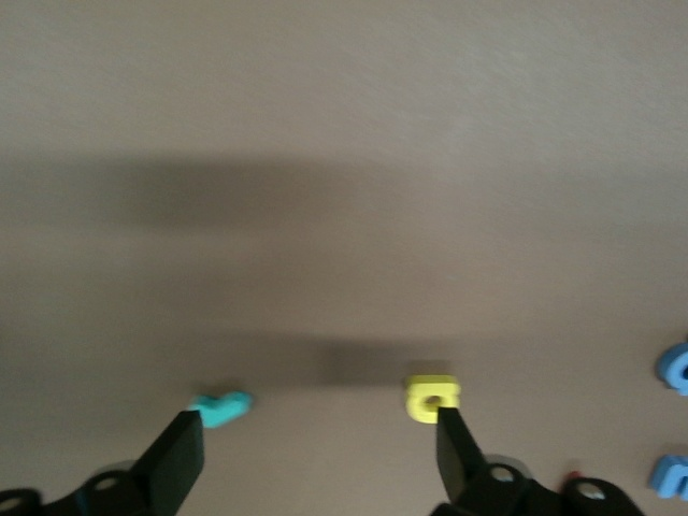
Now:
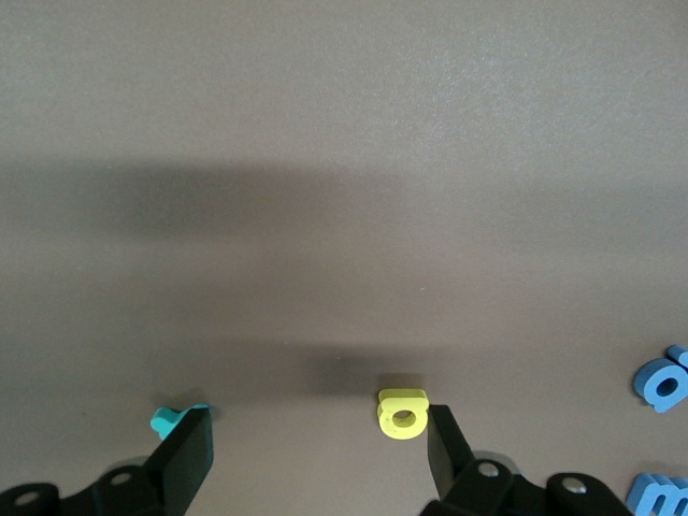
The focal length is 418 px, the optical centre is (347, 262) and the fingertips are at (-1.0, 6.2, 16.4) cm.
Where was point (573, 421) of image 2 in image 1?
[598, 405]
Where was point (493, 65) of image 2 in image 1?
[522, 58]
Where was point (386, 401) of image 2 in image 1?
[413, 387]
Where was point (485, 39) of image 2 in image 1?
[514, 33]
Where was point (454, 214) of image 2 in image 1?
[479, 204]
